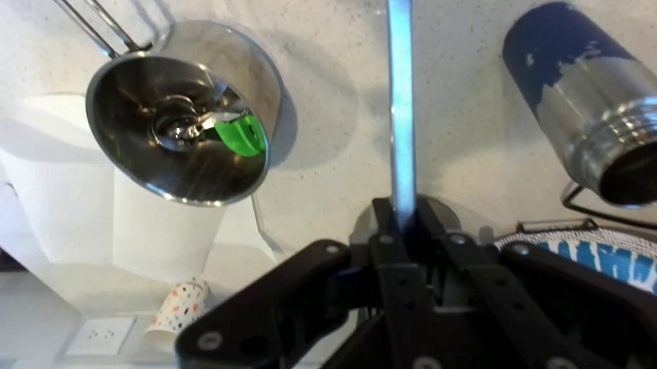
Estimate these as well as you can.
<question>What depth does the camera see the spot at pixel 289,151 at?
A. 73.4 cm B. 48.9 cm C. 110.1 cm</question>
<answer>B.</answer>
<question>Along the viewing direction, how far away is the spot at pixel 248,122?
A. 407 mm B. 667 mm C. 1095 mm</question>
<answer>A.</answer>
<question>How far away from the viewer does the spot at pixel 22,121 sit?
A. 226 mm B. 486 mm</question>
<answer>B.</answer>
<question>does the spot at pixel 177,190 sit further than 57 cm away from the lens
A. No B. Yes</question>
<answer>A.</answer>
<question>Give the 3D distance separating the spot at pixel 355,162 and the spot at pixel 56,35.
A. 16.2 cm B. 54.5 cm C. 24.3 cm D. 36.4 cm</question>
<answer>D.</answer>
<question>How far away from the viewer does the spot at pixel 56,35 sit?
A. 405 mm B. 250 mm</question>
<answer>A.</answer>
